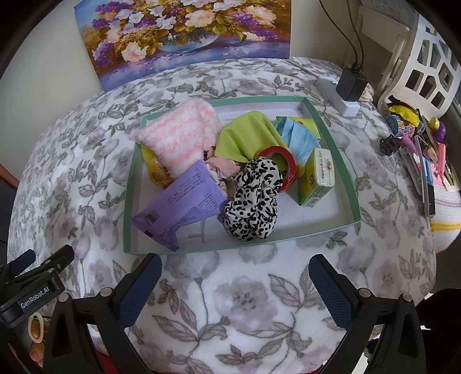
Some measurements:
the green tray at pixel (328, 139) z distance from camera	226 millimeters
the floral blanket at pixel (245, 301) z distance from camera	178 millimeters
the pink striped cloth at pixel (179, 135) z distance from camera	180 millimeters
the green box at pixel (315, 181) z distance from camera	159 millimeters
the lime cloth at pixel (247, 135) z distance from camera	214 millimeters
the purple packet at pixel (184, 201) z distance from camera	169 millimeters
